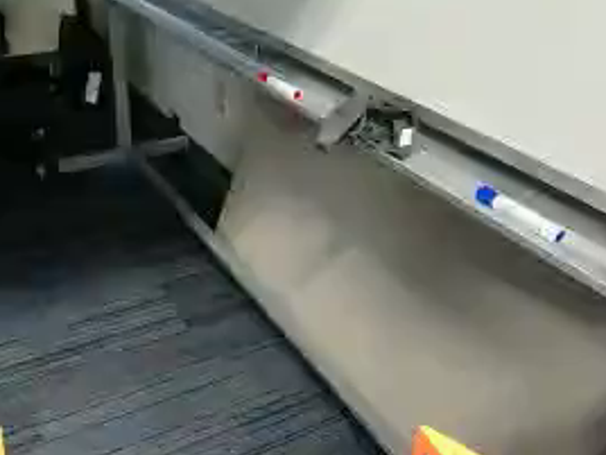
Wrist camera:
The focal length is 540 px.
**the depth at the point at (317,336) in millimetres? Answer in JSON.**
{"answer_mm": 1355}

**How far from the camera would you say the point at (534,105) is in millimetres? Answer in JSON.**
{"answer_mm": 717}

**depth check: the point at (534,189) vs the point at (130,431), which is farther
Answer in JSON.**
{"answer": "point at (130,431)"}

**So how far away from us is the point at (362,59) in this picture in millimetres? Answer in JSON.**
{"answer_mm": 930}

